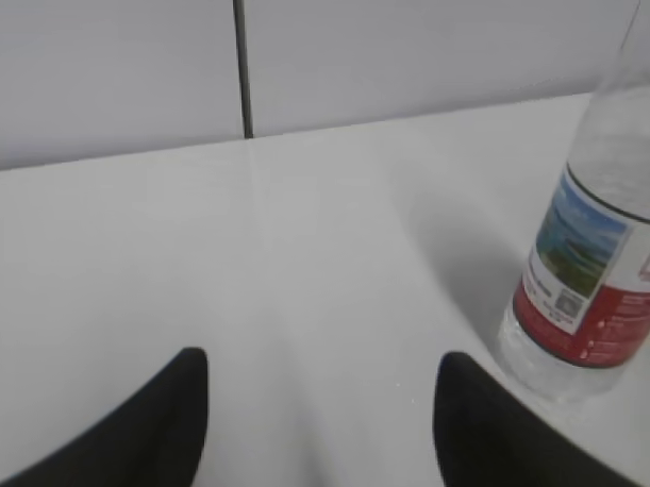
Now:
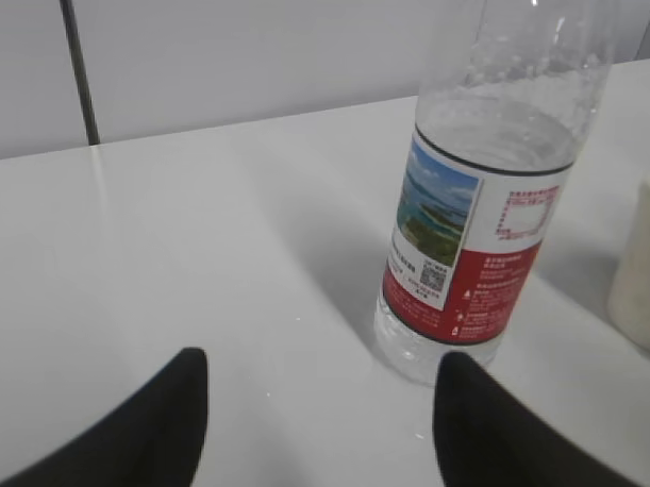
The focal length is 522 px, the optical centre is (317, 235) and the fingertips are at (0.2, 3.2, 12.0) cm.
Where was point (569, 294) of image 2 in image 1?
out of view
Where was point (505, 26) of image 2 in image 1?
out of view
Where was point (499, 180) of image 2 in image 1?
[648, 229]
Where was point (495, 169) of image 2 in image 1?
[645, 219]
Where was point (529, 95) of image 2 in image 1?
out of view
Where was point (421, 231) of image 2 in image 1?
[562, 262]
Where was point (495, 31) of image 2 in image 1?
out of view
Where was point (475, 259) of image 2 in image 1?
[613, 295]
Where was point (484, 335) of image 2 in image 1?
[611, 361]
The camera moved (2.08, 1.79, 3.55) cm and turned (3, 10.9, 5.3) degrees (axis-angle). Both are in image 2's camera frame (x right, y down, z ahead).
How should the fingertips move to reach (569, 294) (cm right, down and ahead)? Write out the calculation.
In image 1: out of view, so can't triangulate
Estimated depth ≈ 31.1 cm
Right of the camera ≈ 14.9 cm
Down from the camera ≈ 3.4 cm
From the fingertips = (right, down, depth) − fingertips = (14.9, 3.4, 31.1) − (0.2, 3.2, 12.0) = (14.7, 0.2, 19.1) cm
Between the fingers? no
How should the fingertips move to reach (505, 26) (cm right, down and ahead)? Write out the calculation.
In image 1: out of view, so can't triangulate
Estimated depth ≈ 17.0 cm
Right of the camera = (x − centre x) × depth ÷ focal length = (505 − 317) × 17.0 ÷ 522 = 6.1 cm
Down from the camera = (y − centre y) × depth ÷ focal length = (26 − 235) × 17.0 ÷ 522 = -6.8 cm
From the fingertips = (right, down, depth) − fingertips = (6.1, -6.8, 17.0) − (0.2, 3.2, 12.0) = (5.9, -10.0, 5.0) cm
Between the fingers? no
